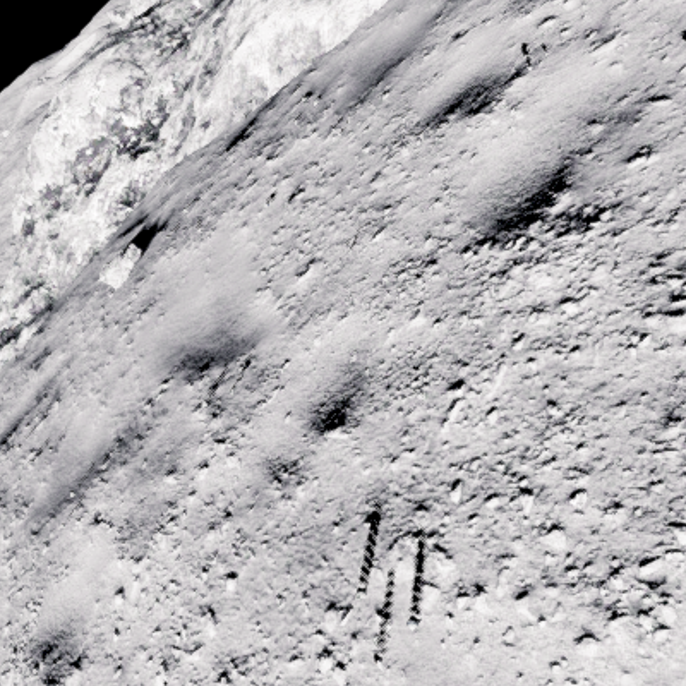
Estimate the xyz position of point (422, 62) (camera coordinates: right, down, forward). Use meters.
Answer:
(0.57, -2.04, 3.80)

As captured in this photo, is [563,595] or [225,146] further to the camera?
[225,146]

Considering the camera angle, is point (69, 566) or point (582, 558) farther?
point (69, 566)

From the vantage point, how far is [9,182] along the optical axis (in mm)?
63198

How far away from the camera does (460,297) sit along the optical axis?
8.63ft

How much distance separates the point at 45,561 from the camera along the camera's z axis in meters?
3.99

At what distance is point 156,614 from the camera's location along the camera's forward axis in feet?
9.83

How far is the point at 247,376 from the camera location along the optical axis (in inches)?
135

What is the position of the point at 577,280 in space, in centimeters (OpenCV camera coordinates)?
(95, -27, 228)

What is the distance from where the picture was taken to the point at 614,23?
2772mm

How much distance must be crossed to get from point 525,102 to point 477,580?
2.38m

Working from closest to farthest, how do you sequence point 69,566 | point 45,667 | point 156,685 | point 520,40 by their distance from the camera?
point 156,685 → point 520,40 → point 45,667 → point 69,566

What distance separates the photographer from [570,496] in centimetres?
196

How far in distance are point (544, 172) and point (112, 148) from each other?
7646 mm

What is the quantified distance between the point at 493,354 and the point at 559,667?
42.9 inches

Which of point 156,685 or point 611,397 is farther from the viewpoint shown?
point 156,685

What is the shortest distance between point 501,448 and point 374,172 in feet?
6.88

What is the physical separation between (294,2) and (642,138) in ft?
15.4

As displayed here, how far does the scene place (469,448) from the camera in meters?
2.27

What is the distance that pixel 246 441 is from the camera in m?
3.16

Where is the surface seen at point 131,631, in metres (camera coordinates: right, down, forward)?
(-1.14, 1.52, 3.07)

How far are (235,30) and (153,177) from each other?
92.2 inches

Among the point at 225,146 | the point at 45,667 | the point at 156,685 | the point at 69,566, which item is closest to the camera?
the point at 156,685
